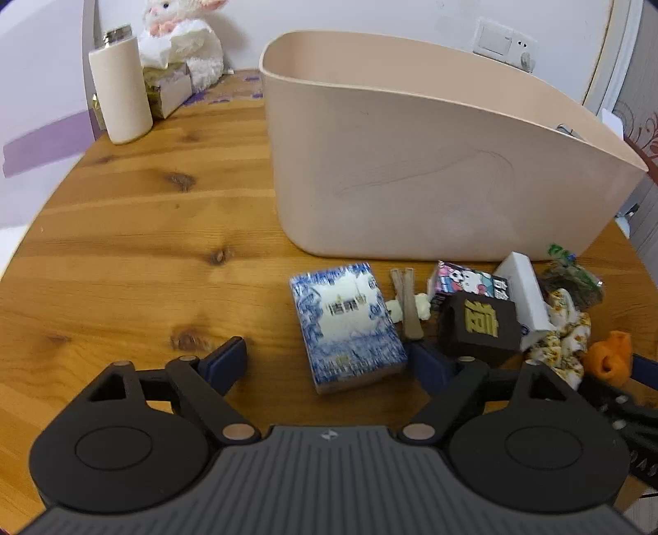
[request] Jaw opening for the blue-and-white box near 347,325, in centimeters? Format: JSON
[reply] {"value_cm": 4.7}
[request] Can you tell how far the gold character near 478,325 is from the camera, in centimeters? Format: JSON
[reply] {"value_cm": 14.8}
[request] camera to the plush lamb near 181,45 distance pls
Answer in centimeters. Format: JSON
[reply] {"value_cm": 34.4}
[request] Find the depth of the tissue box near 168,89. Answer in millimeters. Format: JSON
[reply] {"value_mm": 341}
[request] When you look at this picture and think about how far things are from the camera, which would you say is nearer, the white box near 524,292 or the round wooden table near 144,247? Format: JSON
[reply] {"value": "white box"}
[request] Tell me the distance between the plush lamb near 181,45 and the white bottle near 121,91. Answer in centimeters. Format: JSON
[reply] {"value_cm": 15.8}
